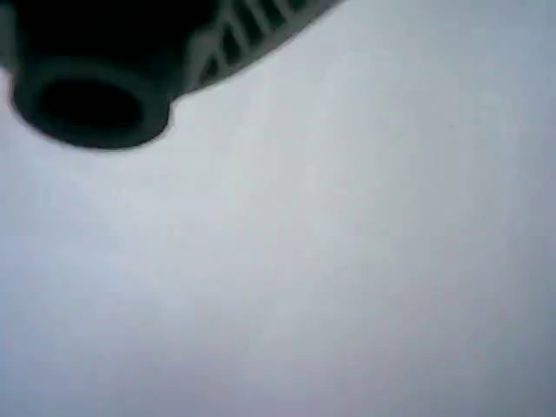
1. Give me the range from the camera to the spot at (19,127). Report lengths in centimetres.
20.8
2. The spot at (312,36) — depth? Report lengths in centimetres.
19.3
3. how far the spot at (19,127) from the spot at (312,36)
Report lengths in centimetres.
16.0
